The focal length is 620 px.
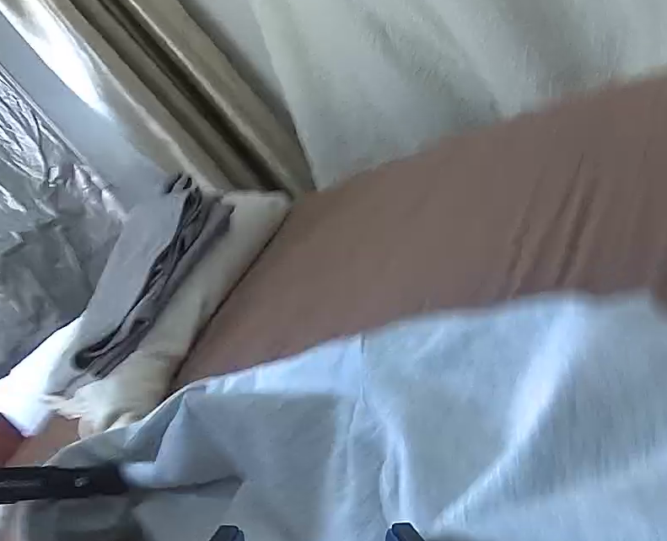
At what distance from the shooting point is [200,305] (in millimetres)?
642

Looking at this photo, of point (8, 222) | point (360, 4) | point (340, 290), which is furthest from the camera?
point (8, 222)

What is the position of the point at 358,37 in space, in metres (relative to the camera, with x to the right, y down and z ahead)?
(0.037, -0.333, 0.857)

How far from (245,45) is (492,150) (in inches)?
37.57

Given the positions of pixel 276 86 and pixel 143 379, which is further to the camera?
pixel 276 86

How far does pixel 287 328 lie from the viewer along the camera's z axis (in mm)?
531

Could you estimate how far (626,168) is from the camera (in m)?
0.396

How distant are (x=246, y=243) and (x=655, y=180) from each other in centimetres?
46.4

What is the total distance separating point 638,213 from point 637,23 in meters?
0.419

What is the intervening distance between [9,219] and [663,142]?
1111 millimetres

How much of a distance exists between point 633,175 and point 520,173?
119mm

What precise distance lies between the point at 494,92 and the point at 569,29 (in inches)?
4.92

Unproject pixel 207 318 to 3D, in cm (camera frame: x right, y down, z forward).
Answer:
(-12.9, 4.7, 64.7)

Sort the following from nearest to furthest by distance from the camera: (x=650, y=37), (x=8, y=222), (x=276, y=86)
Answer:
(x=650, y=37) → (x=8, y=222) → (x=276, y=86)

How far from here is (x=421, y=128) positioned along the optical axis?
894 millimetres

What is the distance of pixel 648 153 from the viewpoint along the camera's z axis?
1.290ft

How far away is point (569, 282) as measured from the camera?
0.331 m

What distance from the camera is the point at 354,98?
94.5cm

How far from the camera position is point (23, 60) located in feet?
3.856

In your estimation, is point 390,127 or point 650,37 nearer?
point 650,37

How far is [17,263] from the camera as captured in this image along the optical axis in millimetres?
1098

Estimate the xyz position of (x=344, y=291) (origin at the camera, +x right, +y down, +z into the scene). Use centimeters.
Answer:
(0.9, 1.7, 51.3)

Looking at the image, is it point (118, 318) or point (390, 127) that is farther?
point (390, 127)
